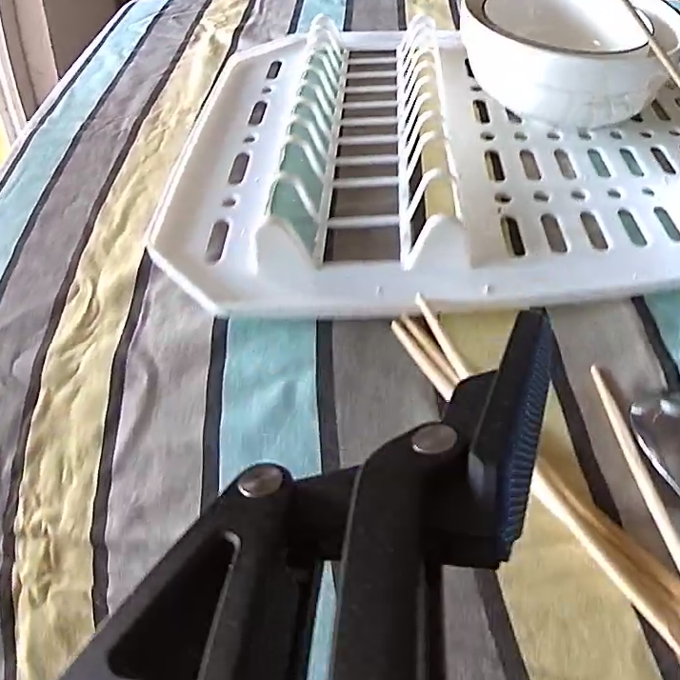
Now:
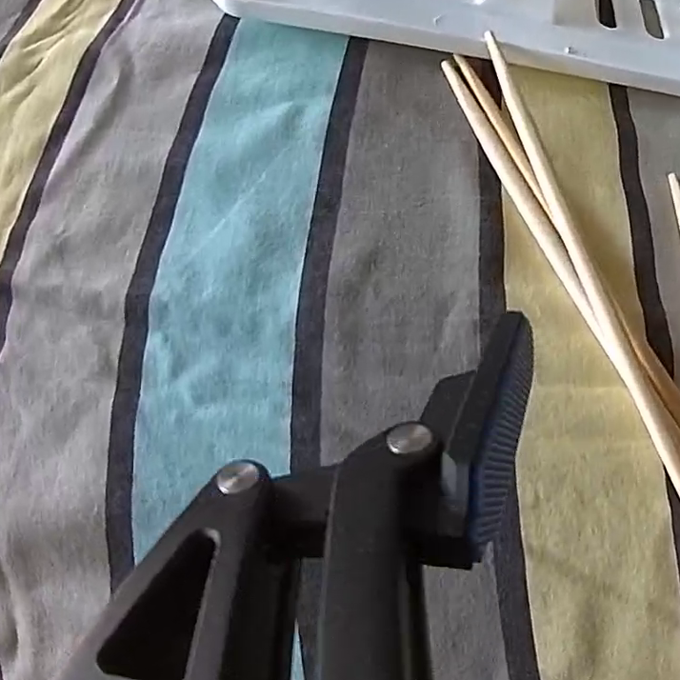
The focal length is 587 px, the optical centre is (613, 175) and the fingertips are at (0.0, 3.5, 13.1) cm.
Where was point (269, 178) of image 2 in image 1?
[282, 441]
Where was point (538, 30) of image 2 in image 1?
[460, 278]
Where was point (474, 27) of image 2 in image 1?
[408, 291]
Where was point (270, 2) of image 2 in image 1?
[248, 302]
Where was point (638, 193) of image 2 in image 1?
[567, 392]
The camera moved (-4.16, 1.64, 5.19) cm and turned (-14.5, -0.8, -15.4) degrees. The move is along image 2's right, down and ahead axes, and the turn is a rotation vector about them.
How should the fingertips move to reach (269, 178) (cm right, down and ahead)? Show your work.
In image 1: (282, 441)
Lens distortion: too large to triangulate
Depth: about 15.7 cm
Right of the camera: about -10.5 cm
Down from the camera: about 0.1 cm
Offset = (right, down, depth) - fingertips = (-10.5, 0.1, 15.7) - (0.0, 3.5, 13.1) = (-10.5, -3.4, 2.6) cm
Is that point where the fingertips would close? no
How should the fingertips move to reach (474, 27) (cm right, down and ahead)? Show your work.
In image 1: (408, 291)
Lens distortion: too large to triangulate
Depth: about 20.9 cm
Right of the camera: about -5.1 cm
Down from the camera: about -5.5 cm
Offset = (right, down, depth) - fingertips = (-5.1, -5.5, 20.9) - (0.0, 3.5, 13.1) = (-5.1, -9.0, 7.8) cm
Is that point where the fingertips would close? no
